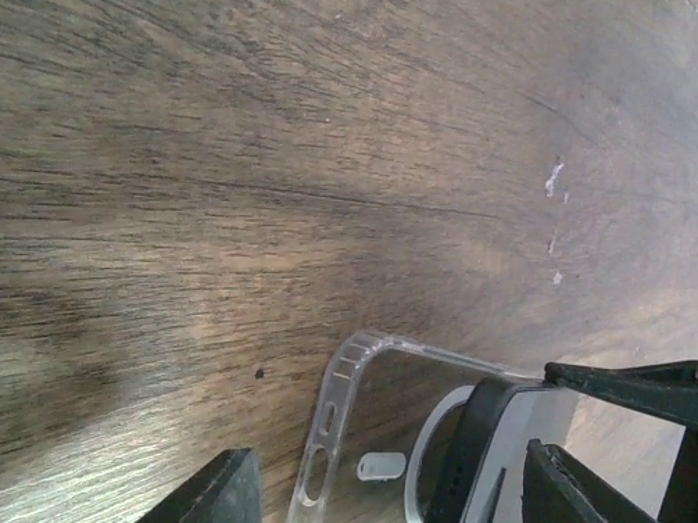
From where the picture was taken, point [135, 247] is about 0.101m away.
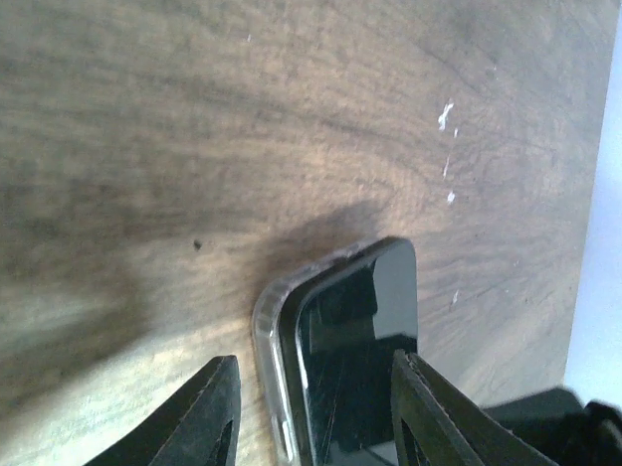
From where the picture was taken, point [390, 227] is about 0.180m away.
